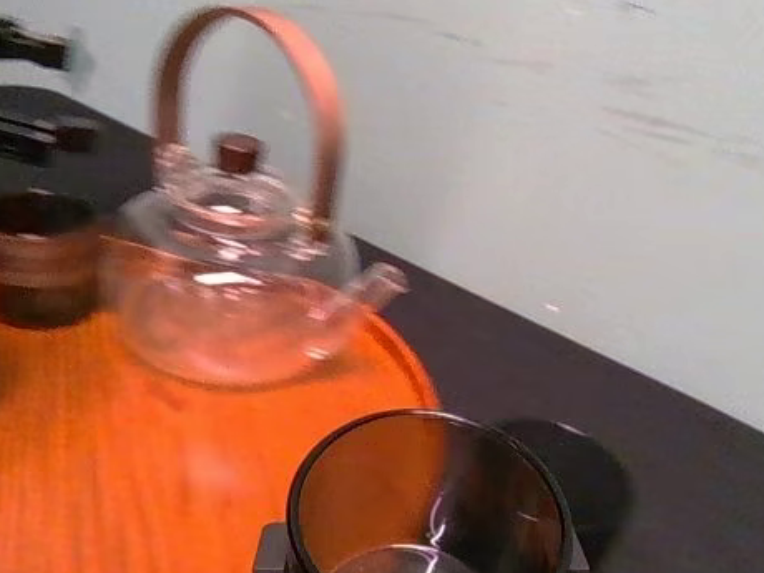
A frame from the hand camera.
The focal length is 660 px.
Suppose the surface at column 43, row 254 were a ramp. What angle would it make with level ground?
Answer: 87 degrees.
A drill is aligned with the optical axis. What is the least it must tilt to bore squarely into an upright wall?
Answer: 26 degrees.
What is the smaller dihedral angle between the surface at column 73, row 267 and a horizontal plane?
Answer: 89 degrees.
